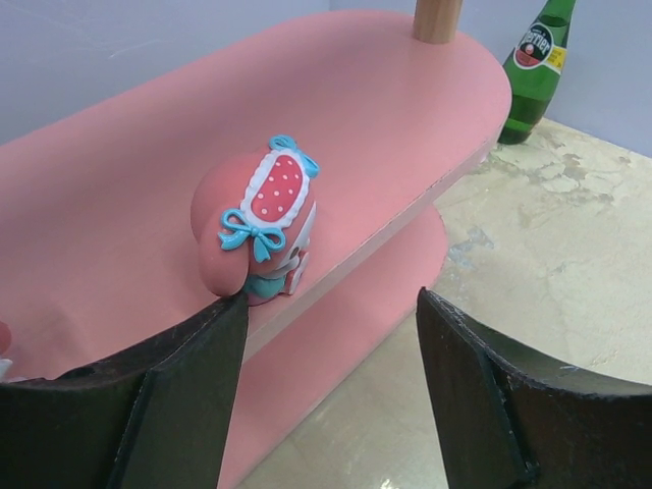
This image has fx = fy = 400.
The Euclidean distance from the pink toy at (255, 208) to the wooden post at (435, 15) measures 0.217 metres.
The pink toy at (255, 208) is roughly 0.040 metres across.
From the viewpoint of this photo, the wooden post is 0.260 metres away.
